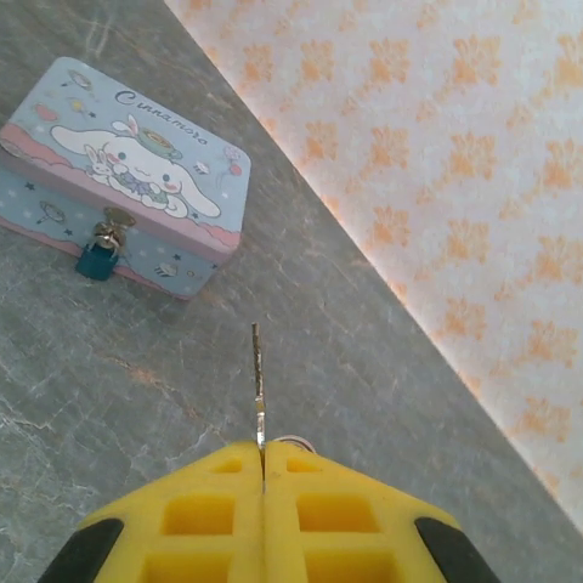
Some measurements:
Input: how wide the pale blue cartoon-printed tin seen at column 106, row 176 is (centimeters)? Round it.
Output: approx. 17 centimeters
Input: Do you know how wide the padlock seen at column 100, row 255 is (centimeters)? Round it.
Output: approx. 2 centimeters
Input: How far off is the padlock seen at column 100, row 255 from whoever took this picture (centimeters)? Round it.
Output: approx. 35 centimeters
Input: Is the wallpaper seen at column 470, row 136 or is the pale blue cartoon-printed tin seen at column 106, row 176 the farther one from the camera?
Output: the wallpaper
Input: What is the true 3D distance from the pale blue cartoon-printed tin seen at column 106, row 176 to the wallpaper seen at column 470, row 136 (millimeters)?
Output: approx. 384 millimeters
